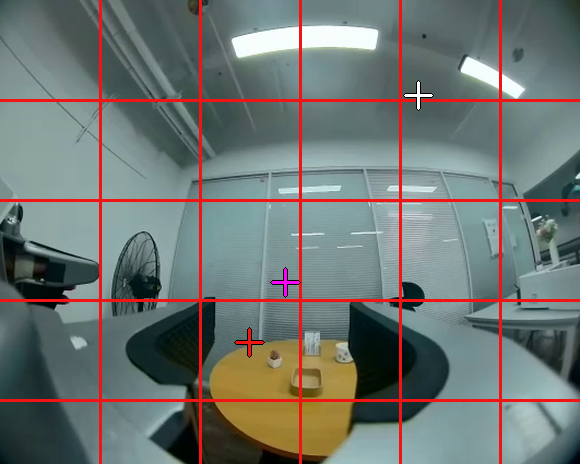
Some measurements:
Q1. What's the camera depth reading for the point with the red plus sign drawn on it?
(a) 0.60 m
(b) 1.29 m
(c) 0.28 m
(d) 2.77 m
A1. b

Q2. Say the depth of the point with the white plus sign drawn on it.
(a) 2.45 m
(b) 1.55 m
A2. b

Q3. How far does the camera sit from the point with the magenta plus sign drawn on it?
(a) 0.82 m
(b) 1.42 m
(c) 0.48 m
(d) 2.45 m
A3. b

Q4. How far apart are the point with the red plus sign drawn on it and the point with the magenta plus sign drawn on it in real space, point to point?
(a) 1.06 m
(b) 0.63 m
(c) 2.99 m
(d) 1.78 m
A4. b

